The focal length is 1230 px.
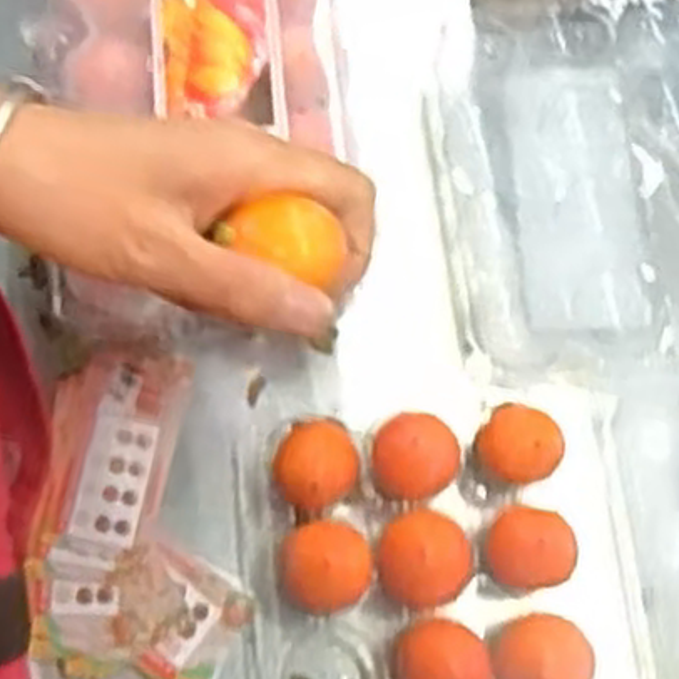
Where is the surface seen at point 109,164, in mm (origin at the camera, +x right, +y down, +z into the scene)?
(-74, -56, 391)

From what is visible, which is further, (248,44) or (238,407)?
(238,407)

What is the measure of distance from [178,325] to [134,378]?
50 millimetres

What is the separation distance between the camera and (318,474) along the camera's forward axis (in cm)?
56.8

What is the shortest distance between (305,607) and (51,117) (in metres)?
0.27

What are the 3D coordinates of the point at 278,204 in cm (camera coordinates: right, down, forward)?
(-2.0, -4.5, 40.7)

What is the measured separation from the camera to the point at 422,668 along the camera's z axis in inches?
21.69

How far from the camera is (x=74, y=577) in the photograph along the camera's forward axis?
58.1 cm

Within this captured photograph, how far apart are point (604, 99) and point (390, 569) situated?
10.02 inches

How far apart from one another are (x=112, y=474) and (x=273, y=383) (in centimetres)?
9.0

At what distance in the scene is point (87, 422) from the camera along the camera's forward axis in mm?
604

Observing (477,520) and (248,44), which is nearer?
(248,44)

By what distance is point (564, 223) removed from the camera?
2.053 ft

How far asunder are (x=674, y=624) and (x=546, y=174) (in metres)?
0.22

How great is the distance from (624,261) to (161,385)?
0.24m

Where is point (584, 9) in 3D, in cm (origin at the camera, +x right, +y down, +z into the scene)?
(12.7, -17.1, 62.5)

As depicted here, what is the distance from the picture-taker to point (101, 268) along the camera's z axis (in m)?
0.40

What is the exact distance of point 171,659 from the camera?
22.80 inches

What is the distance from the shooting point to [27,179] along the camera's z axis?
388 mm

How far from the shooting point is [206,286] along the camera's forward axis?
0.39 m
